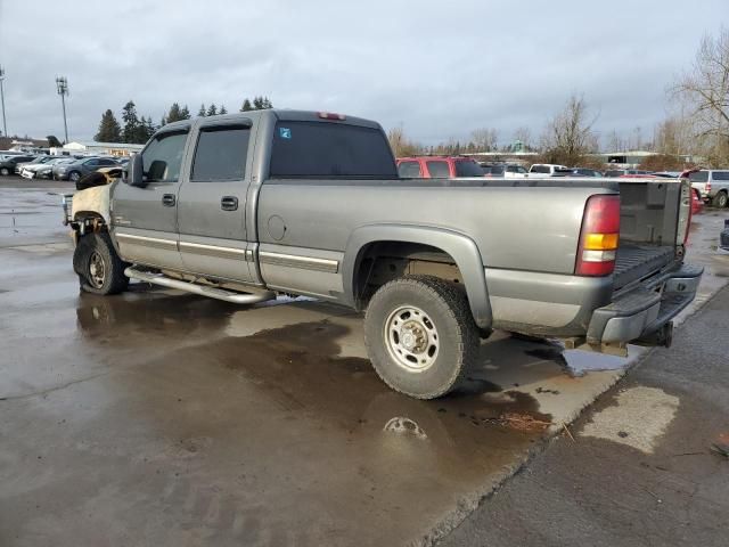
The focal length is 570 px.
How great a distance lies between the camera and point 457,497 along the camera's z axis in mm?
2857

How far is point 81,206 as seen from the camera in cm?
684

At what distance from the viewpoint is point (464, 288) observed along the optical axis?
4008mm

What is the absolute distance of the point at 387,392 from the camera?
13.7 ft

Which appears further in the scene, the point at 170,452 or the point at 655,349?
the point at 655,349

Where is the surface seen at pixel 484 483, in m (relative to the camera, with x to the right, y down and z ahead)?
(0.63, 1.10, 2.99)

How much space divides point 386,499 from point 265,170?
2904 mm

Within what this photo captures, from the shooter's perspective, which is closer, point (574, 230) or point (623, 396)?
point (574, 230)

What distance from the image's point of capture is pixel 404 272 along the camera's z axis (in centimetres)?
438

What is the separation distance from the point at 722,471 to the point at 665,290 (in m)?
1.67

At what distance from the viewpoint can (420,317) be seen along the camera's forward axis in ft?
13.0

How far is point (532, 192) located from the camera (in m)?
3.31

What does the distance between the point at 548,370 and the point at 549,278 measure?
1641 millimetres

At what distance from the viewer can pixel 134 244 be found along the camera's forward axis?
6121 millimetres

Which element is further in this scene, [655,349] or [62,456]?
[655,349]

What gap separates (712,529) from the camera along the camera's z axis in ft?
8.64

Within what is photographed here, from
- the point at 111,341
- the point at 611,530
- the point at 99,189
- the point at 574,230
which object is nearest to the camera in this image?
the point at 611,530

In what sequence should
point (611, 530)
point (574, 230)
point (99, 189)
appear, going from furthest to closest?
point (99, 189)
point (574, 230)
point (611, 530)

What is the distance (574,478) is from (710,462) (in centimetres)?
87

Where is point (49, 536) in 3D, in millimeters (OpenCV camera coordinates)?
(-1384, 1154, 2514)

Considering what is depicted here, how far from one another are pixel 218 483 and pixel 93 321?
140 inches

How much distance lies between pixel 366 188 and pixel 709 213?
2350cm

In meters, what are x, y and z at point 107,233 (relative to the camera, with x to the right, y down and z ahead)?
(-3.06, -0.48, 6.81)
